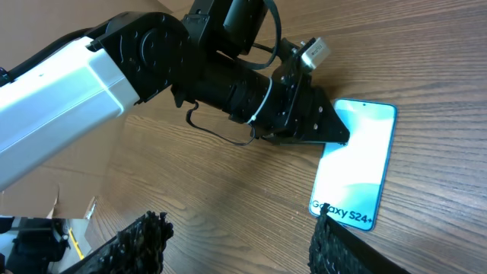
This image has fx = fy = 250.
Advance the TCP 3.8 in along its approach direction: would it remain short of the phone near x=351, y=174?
Yep.
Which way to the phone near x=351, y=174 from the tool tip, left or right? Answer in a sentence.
Measured against the claw, the phone near x=351, y=174 lies right.
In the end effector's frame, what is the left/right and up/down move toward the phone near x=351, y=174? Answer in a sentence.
Move the gripper 5.5 in right and 4.2 in down.
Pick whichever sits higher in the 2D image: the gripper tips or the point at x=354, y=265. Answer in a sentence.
In the 2D image, the gripper tips appear higher than the point at x=354, y=265.
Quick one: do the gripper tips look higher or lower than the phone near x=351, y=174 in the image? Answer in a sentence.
The gripper tips are lower in the image.
